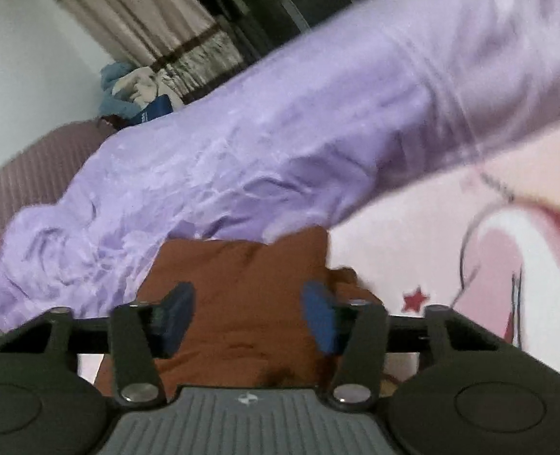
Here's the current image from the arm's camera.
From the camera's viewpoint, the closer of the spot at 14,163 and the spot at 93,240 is the spot at 93,240.
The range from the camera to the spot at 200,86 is 225.1 cm.
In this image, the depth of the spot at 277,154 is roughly 57.0 cm.
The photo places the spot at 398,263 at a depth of 35.8 cm.
